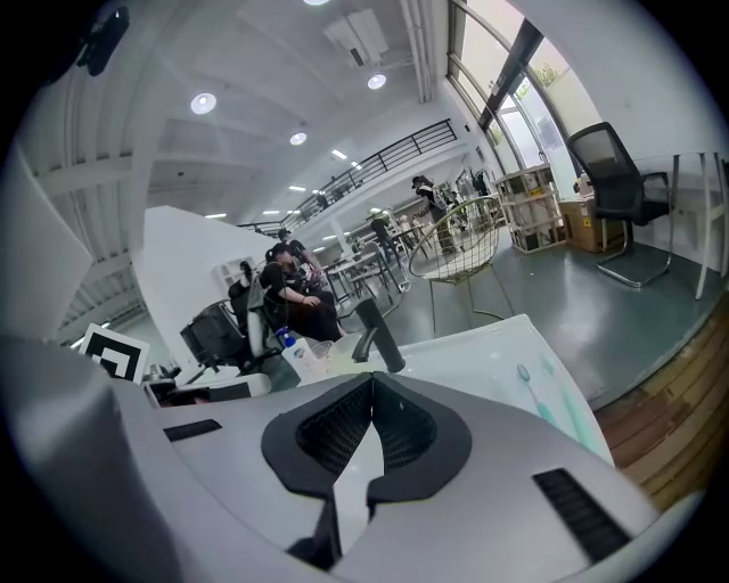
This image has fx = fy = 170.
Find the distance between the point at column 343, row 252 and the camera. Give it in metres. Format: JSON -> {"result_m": 6.62}
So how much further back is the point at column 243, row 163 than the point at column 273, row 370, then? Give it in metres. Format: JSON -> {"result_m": 2.55}
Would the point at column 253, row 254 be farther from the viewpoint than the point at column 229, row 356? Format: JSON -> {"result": true}
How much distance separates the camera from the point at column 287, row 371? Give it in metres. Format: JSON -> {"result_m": 1.54}
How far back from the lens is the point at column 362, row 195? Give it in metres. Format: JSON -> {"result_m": 5.47}
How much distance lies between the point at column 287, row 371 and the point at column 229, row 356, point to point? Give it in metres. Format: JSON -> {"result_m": 1.03}
